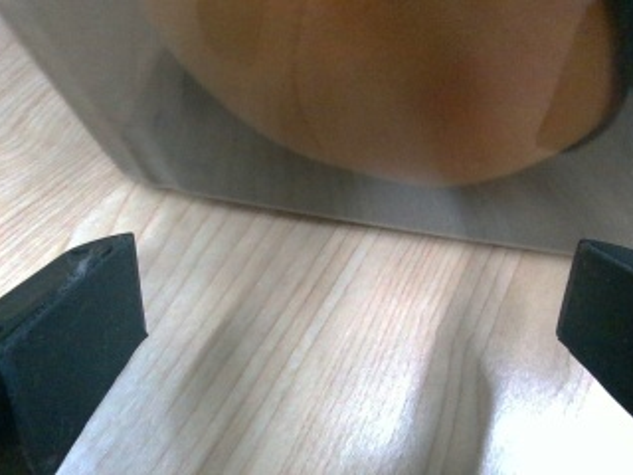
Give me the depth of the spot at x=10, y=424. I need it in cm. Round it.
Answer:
Around 6 cm
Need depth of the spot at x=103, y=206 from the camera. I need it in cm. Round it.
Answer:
Around 13 cm
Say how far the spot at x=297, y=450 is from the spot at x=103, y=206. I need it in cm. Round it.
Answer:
Around 9 cm
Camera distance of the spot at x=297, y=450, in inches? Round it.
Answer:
Around 4 in
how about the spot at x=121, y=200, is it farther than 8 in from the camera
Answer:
Nope
